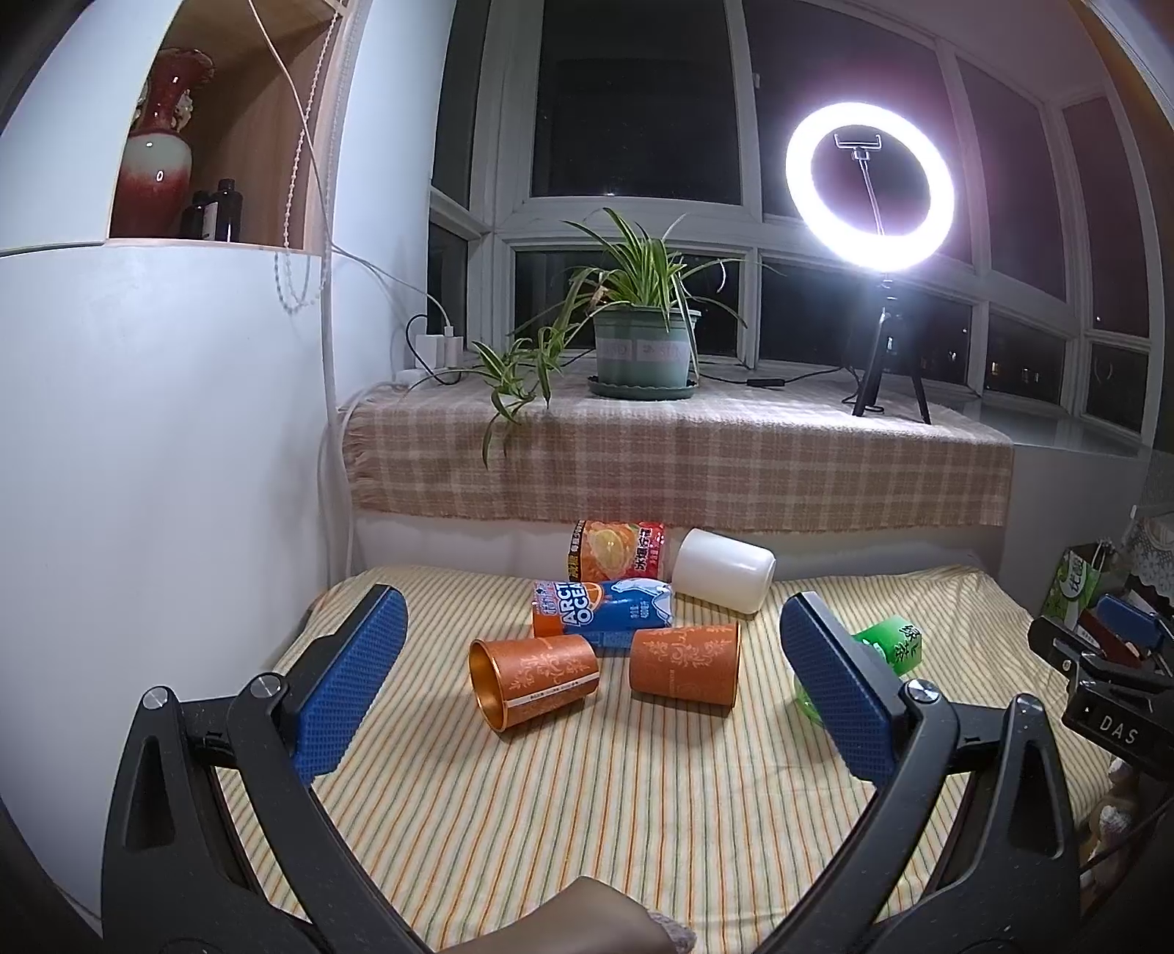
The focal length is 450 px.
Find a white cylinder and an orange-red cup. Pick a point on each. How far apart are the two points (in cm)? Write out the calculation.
White cylinder: pixel (723, 571), depth ≈ 43.0 cm
Orange-red cup: pixel (523, 680), depth ≈ 28.2 cm
Gap in the image plane ≈ 18.4 cm
Depth gap = 43.0 - 28.2 = 14.8 cm
Straight-line distance = √(gap in the image plane² + depth gap²) = √(18.4² + 14.8²) = 23.6 cm
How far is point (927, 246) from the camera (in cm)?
43.8
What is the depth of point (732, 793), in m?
0.234
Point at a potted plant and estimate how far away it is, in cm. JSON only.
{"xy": [637, 303], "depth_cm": 53.7}
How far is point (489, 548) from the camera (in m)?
0.538
